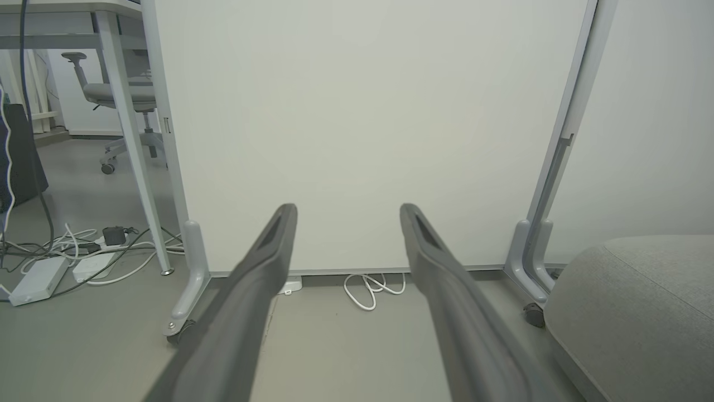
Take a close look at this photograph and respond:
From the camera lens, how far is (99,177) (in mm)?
1725

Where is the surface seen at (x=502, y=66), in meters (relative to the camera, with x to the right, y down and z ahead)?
(0.350, -0.303, 0.651)

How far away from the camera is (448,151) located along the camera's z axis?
717 millimetres

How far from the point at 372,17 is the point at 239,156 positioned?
0.449m

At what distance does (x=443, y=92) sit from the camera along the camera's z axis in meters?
0.662

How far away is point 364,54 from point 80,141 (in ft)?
11.408

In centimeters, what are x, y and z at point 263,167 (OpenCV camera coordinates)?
(-24.2, -6.2, 68.8)

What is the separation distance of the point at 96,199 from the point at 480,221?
1898 mm

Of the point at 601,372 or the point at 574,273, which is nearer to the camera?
the point at 601,372

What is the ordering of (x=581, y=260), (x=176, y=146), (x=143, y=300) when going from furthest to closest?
(x=143, y=300) > (x=176, y=146) > (x=581, y=260)

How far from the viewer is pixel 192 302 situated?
26.96 inches

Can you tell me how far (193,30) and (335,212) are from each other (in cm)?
53.2

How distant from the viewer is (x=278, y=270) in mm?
86

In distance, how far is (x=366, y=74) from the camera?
63.1 centimetres

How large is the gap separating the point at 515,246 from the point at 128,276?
49.93 inches

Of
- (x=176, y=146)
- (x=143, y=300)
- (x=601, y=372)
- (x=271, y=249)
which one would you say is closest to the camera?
(x=271, y=249)

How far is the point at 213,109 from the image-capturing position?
628 millimetres

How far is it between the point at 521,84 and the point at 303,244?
0.715 meters

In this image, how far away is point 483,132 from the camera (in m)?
0.707

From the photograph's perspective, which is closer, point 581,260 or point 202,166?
point 581,260

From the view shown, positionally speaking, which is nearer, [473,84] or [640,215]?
[473,84]

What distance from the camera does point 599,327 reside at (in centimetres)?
47.3

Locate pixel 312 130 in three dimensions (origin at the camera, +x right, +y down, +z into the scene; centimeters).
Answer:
(-11.3, -15.0, 66.5)
